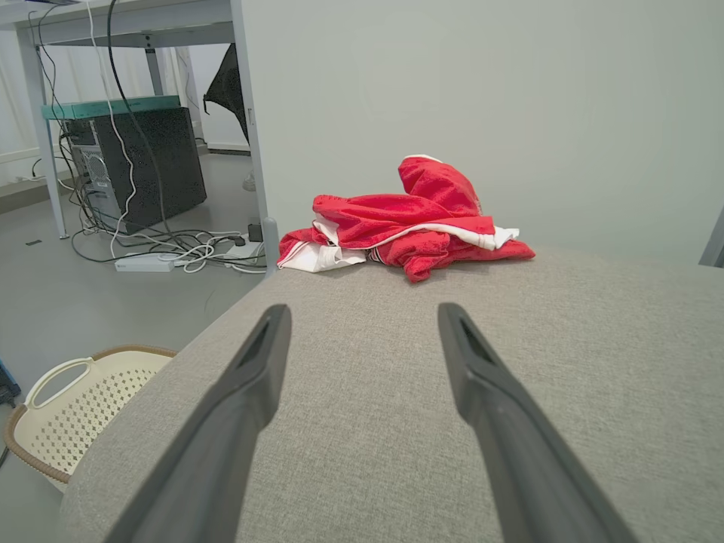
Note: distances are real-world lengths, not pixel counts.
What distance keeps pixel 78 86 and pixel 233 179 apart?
120.7cm

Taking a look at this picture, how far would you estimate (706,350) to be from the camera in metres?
0.272

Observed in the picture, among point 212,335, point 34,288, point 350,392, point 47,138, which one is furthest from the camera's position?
point 47,138

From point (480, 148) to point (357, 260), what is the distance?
46.1 centimetres

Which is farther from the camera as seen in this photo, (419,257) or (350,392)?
(419,257)

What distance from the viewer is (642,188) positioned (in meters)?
0.667

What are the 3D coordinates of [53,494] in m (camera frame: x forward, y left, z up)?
(0.596, 0.519, -0.375)

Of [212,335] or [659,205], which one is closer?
[212,335]

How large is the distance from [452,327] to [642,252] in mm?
818

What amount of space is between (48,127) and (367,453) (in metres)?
1.766

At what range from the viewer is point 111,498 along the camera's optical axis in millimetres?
214

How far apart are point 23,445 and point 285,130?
2.512ft

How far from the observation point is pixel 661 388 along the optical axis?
0.242 metres

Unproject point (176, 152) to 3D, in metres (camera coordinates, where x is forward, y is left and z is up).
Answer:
(1.747, 0.853, 0.548)

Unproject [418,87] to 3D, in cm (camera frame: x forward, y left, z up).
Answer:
(74.3, -11.4, 36.5)

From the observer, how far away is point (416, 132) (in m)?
0.781

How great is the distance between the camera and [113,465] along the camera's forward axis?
234 mm

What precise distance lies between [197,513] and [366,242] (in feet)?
1.265

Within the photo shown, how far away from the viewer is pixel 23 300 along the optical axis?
1171mm

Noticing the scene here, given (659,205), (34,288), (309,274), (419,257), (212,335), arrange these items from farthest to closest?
(34,288), (659,205), (309,274), (419,257), (212,335)

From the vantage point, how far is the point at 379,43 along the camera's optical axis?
0.734 m

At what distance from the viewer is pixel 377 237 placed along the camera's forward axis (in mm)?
427

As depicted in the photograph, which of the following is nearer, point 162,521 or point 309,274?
point 162,521
